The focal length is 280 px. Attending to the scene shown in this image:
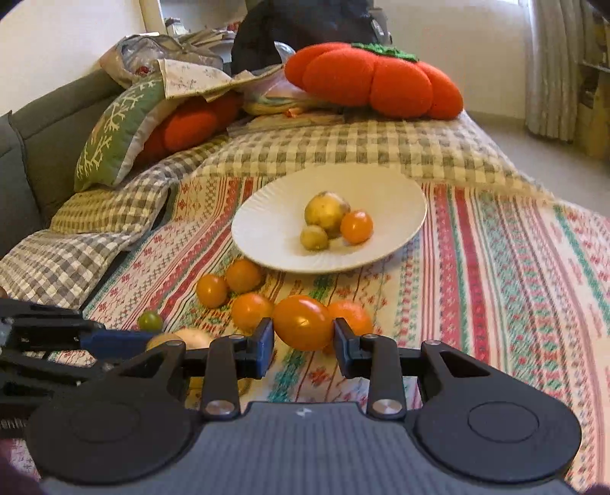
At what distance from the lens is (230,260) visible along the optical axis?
332 millimetres

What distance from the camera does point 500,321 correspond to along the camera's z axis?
20.1 cm

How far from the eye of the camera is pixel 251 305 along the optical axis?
231 mm

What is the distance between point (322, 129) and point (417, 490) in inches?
20.02

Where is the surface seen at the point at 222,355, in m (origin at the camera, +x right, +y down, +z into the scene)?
(-0.025, 0.030, 0.082)

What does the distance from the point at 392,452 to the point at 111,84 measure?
1192 millimetres

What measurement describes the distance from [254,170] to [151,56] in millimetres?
876

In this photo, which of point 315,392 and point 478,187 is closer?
point 315,392

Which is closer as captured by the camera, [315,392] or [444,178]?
[315,392]

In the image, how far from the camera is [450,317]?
22.1 centimetres

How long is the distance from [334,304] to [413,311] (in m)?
0.077

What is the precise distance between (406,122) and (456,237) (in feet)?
0.827

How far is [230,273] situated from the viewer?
0.280 metres

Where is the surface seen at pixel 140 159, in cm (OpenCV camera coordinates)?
(-37.2, -22.8, 54.8)

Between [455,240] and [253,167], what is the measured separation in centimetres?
31.5

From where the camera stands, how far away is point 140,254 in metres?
0.398

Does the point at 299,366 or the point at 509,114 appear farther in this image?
the point at 509,114

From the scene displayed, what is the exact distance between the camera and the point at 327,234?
0.304 m

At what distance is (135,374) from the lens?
0.226 ft

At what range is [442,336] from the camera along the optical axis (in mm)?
209

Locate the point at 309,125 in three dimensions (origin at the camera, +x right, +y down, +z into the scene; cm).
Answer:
(1.2, -25.4, 50.1)

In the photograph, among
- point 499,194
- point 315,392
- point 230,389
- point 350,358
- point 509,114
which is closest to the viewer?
point 230,389

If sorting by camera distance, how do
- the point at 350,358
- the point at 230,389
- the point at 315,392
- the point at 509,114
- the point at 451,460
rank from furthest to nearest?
the point at 509,114
the point at 315,392
the point at 350,358
the point at 230,389
the point at 451,460
